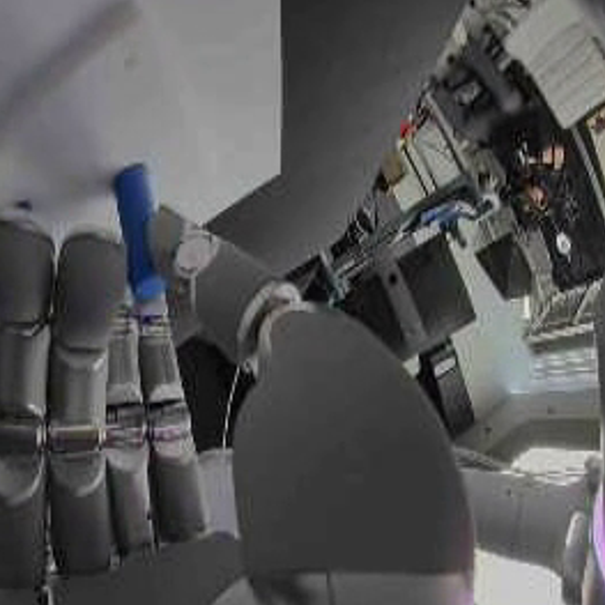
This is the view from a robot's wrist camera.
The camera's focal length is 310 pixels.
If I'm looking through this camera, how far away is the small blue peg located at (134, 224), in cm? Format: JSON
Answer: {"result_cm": 10.8}
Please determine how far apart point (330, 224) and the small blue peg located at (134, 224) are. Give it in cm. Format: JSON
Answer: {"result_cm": 39.8}
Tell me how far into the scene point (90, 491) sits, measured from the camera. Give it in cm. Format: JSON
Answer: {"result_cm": 6.4}
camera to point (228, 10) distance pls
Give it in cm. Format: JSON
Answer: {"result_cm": 9.0}
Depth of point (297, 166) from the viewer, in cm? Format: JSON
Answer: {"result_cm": 24.9}
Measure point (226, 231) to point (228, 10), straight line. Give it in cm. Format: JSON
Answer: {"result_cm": 18.7}
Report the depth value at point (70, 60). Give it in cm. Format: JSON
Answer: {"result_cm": 6.3}
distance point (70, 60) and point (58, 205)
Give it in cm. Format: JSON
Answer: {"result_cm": 5.8}
